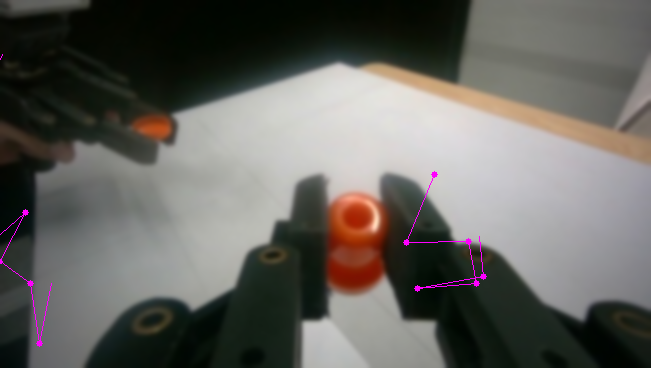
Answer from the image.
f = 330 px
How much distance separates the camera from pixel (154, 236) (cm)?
29.0

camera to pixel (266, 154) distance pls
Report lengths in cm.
38.7

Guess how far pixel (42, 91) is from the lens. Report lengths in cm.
23.3

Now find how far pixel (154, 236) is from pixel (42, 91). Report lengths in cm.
13.5

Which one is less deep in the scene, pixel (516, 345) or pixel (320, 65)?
pixel (516, 345)

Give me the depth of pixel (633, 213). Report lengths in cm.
26.4

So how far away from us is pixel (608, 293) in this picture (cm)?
21.1

